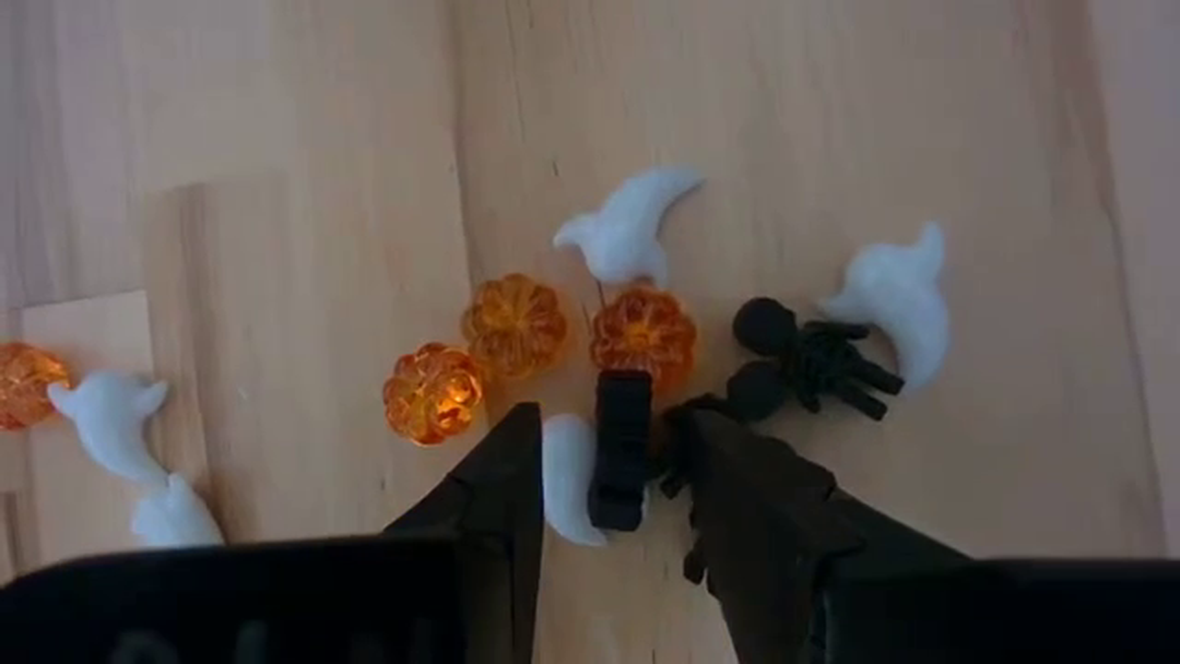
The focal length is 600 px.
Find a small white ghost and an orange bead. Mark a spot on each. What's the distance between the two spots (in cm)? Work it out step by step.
Small white ghost: at (616, 231), depth ≈ 12.7 cm
Orange bead: at (436, 384), depth ≈ 13.3 cm
Offset in the image plane ≈ 5.2 cm
Depth offset = 13.3 - 12.7 = 0.6 cm
Total distance = √(offset in the image plane² + depth offset²) = √(5.2² + 0.6²) = 5.2 cm
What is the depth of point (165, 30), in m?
0.16
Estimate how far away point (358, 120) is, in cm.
14.9
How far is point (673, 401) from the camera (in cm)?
13.3
